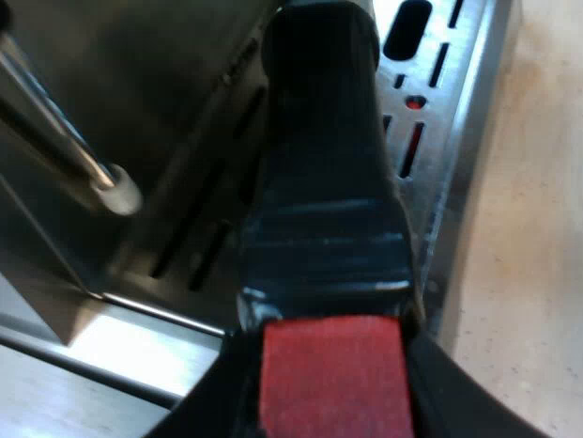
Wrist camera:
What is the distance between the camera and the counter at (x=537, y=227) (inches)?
That's 11.5 inches.
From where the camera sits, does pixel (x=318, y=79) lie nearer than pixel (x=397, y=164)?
Yes
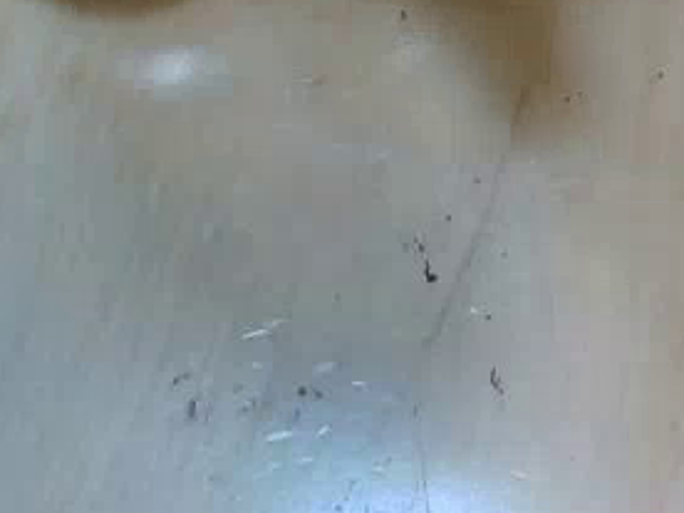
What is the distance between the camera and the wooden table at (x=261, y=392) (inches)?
That's 12.1 inches.
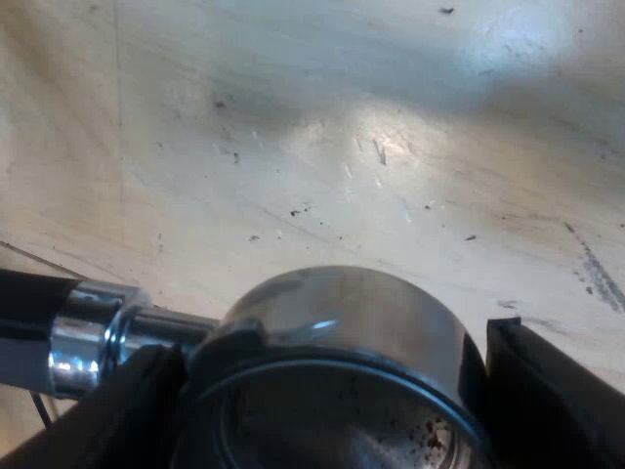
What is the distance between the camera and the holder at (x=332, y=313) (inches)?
That's 3.9 inches.
